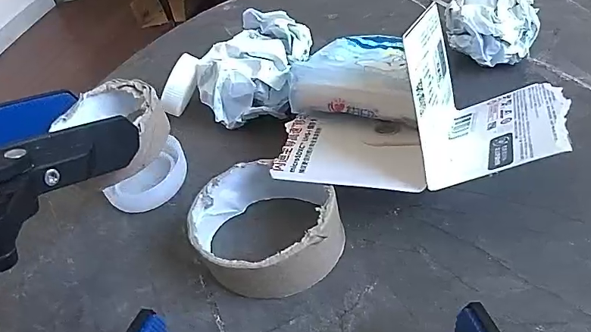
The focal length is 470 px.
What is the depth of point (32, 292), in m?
0.166
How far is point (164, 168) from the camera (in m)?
0.197
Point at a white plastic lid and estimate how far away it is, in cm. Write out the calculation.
Location: (161, 179)
Edge pixels: (119, 209), (184, 155)
Size in the image = √((184 - 119)² + (209 - 155)²) = 85 px
Real size ≈ 3.6 cm
Distance from the camera = focal length · real size / size in the image = 470 · 3.6 / 85 = 19.9 cm
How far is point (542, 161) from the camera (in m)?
0.175
